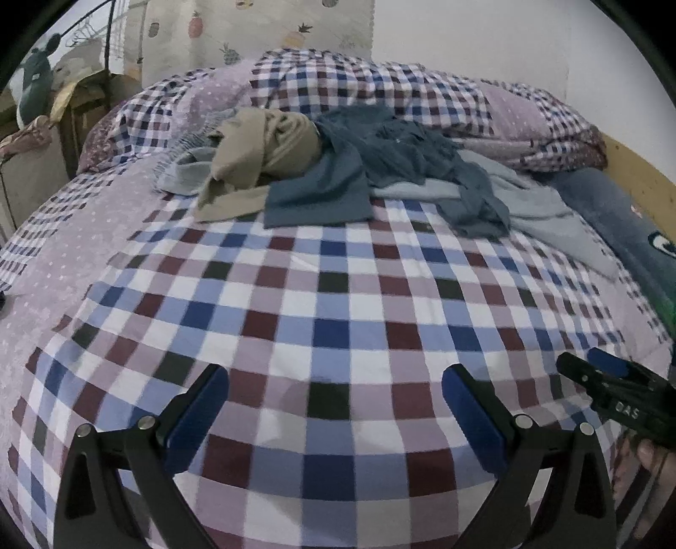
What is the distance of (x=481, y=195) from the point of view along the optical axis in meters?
0.316

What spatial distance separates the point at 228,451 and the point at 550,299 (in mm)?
328

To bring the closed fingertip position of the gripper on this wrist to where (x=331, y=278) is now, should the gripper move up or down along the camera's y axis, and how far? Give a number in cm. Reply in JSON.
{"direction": "up", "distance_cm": 4.6}

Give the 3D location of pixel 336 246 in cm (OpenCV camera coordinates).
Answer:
(0.3, -4.3, 24.2)

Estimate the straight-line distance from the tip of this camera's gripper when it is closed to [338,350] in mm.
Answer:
32

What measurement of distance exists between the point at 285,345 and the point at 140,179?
1.549 ft

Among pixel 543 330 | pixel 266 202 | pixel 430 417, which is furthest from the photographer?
pixel 266 202

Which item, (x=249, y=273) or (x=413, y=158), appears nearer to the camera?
(x=249, y=273)

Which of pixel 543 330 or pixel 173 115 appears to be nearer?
pixel 543 330

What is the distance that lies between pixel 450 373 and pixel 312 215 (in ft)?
0.732

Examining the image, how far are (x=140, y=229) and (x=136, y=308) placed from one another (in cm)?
15.0

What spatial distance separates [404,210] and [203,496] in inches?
12.76

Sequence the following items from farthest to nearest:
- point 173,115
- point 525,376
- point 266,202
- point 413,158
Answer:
point 173,115, point 413,158, point 266,202, point 525,376

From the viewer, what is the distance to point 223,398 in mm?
95

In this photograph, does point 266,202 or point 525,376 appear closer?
point 525,376

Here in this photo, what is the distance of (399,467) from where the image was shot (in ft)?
0.332

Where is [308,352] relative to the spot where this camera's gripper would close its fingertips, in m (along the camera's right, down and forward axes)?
(-0.015, 0.003, 0.030)

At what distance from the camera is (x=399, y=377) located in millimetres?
149

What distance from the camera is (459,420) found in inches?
3.27

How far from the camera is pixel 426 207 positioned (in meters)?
0.309

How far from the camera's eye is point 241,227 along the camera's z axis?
0.258 meters

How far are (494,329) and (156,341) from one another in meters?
0.257

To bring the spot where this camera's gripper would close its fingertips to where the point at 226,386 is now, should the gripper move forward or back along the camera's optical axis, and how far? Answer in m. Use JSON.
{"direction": "back", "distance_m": 0.032}

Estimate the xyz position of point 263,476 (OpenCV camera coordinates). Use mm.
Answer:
(-32, 85, 95)

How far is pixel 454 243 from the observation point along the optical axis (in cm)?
25.7

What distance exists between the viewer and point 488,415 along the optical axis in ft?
0.216

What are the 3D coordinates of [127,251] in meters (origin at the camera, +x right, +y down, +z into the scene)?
(-0.227, -0.045, 0.219)
